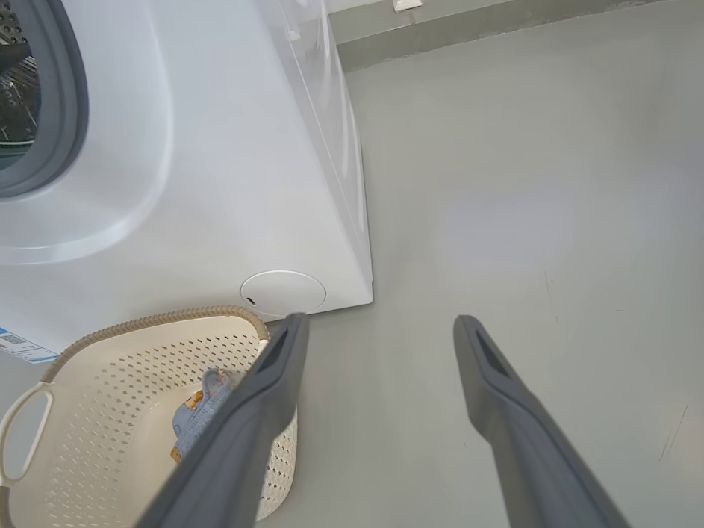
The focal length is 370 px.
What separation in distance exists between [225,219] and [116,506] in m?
0.36

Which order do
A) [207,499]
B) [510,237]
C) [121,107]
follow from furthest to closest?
[510,237], [121,107], [207,499]

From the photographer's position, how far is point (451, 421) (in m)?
0.40

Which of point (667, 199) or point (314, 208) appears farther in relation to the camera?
point (667, 199)

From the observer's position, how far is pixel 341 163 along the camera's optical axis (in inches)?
16.37

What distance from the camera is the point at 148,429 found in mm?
489

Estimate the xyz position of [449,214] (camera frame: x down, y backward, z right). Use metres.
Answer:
(-0.077, -0.573, 0.152)

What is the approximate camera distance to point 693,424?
13.21 inches

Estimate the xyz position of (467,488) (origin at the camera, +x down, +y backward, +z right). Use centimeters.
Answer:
(22.2, -35.8, 11.4)

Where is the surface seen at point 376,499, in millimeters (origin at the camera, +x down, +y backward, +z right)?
(240, -373, 25)

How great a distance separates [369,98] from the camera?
2.775 feet

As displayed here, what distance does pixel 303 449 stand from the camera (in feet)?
1.39

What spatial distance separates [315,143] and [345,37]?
28.44 inches

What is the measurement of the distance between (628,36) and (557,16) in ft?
0.58

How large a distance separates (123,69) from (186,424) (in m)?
0.37

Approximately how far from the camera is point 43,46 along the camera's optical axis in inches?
9.61

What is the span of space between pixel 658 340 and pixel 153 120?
1.764ft

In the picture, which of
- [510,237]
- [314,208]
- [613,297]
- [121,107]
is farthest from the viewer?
[510,237]

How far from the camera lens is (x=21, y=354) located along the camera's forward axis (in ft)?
1.84

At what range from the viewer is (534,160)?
1.950 ft

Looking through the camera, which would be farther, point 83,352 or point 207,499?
point 83,352

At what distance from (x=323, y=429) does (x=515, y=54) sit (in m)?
0.85

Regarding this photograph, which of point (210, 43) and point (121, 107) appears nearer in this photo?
point (210, 43)
